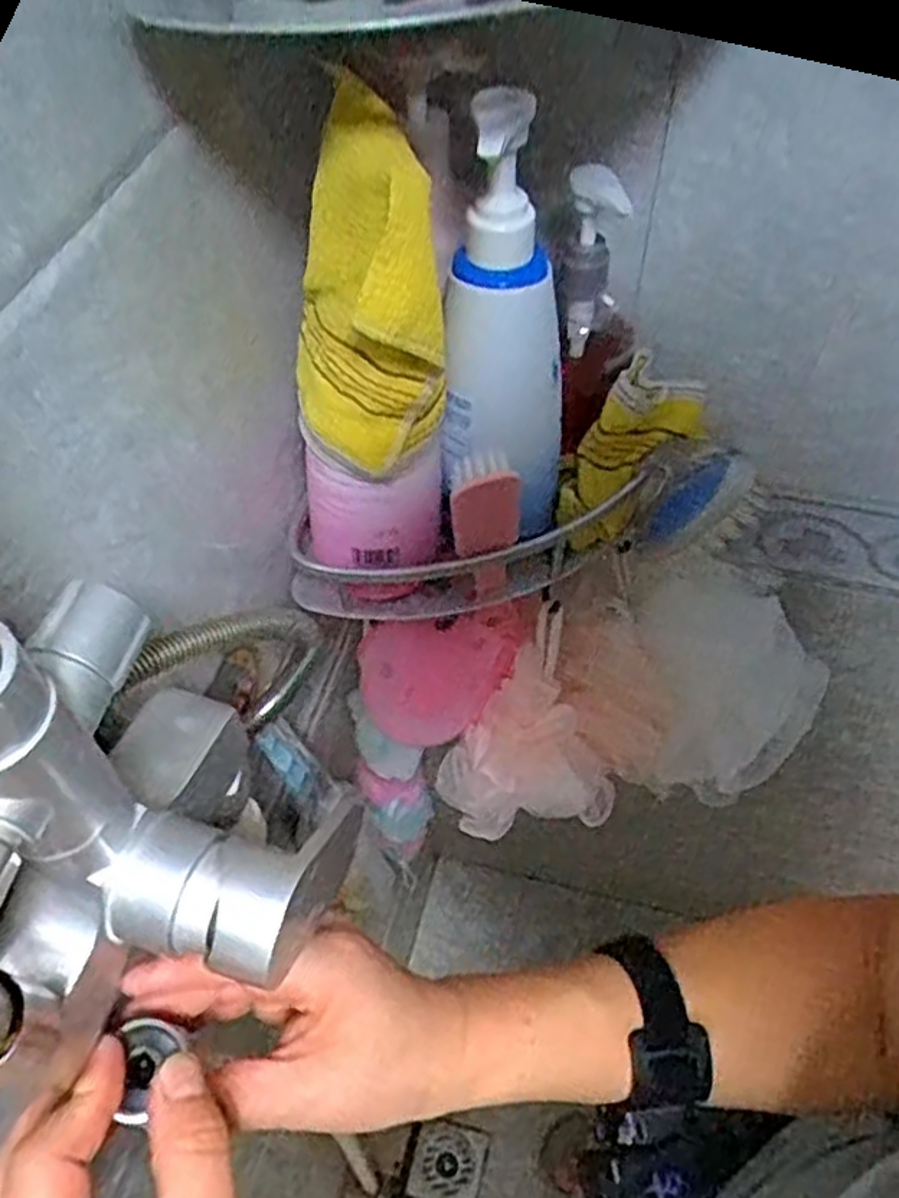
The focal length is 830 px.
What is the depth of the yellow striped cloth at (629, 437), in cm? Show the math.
Endpoints: (685, 384), (574, 551)
Actual size ≈ 11.1 cm
Size in pixels = √((685 − 574)² + (551 − 384)²) = 201 px
Depth = focal length × actual size / size in pixels = 830 × 11.1 / 201 = 45.8 cm
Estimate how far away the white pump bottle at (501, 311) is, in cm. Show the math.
Endpoints: (522, 87), (522, 540)
Actual size ≈ 20.8 cm
Size in pixels = 540 − 87 = 453 px
Depth = focal length × actual size / size in pixels = 830 × 20.8 / 453 = 38.1 cm
